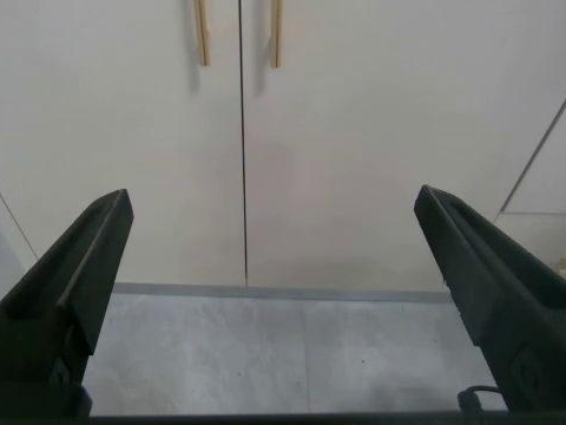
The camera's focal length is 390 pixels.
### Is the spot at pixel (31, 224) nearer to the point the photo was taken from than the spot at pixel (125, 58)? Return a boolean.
false

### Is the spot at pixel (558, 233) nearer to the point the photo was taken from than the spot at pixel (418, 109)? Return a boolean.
false

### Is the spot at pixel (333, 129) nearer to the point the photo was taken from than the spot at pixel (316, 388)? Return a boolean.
true

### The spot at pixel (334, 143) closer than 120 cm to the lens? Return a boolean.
true

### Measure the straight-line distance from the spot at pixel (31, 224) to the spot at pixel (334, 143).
The distance from the spot at pixel (31, 224) to the spot at pixel (334, 143) is 52.6 cm.

